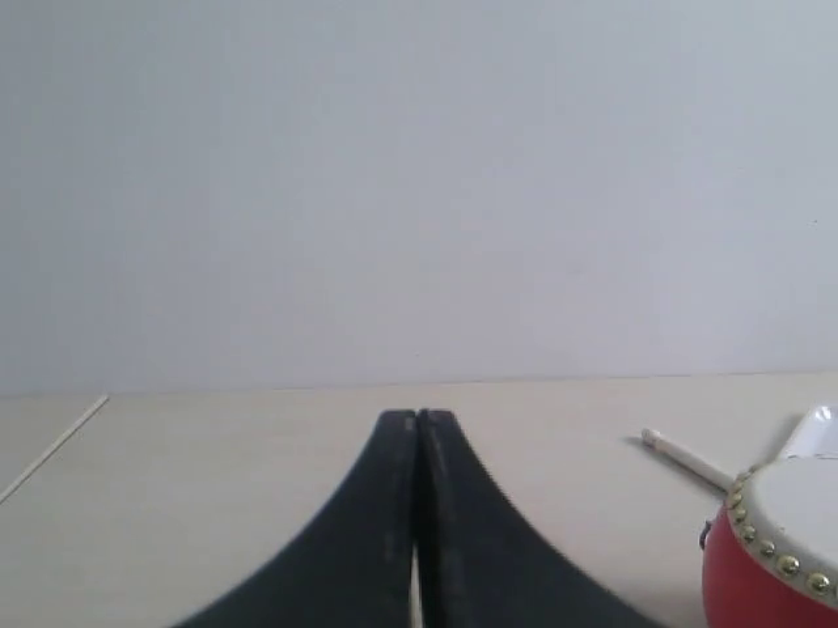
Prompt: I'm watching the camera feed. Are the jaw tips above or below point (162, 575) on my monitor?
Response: above

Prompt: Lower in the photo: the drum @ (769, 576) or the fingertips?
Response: the drum @ (769, 576)

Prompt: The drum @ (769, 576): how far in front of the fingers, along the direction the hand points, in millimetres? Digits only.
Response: 128

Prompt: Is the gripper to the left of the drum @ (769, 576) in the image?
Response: yes

